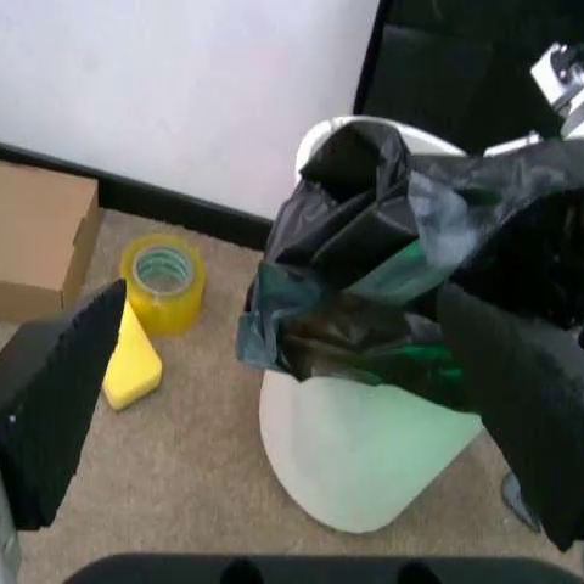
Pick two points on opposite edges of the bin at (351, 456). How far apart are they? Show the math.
Physical size ≈ 19.2 cm
Edge pixels: (263, 445), (443, 468)
Size in pixels = √((443 − 263)² + (468 − 445)²) = 181 px
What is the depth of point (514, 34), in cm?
47.5
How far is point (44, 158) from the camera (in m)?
0.647
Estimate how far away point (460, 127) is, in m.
0.539
